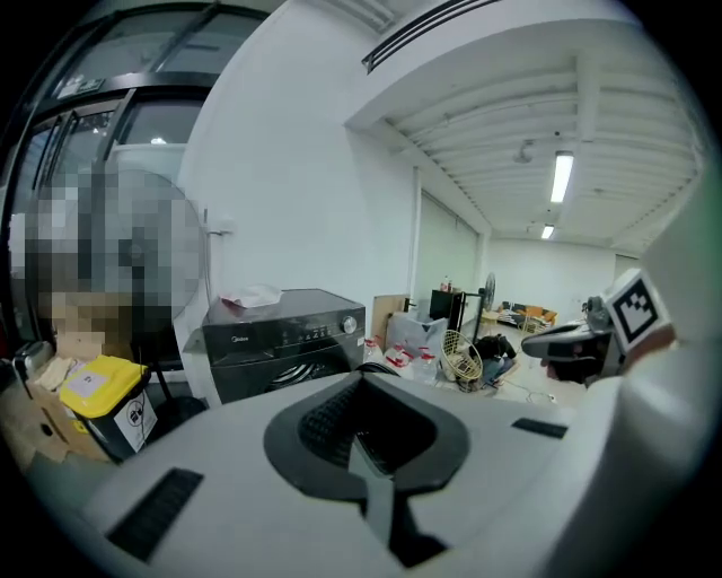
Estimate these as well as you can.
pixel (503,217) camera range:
3.45 metres.
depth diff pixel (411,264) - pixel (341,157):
0.83 metres.
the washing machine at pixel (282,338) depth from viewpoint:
0.51 metres.
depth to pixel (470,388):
1.67 metres.
